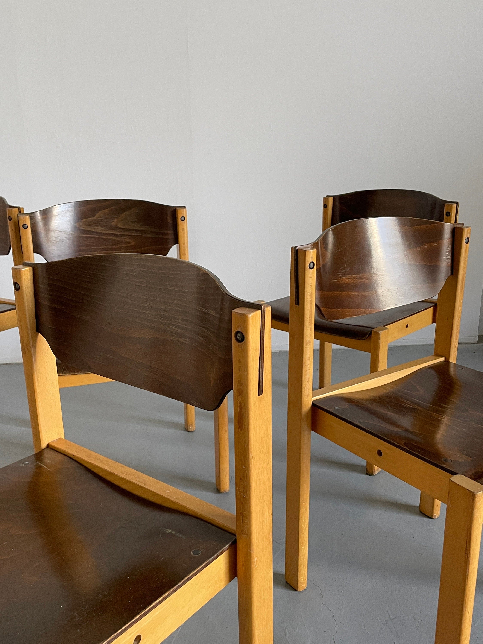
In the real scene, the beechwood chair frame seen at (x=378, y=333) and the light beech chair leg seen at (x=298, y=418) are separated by 0.46 metres, point to point.
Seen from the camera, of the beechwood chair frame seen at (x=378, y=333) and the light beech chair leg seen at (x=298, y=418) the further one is the beechwood chair frame.
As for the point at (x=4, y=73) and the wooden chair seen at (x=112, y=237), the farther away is the point at (x=4, y=73).
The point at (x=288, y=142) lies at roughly 3.16 metres from the camera.
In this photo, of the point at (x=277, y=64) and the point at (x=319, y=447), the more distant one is the point at (x=277, y=64).
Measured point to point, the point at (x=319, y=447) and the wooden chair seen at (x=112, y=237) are 0.90 metres apart.
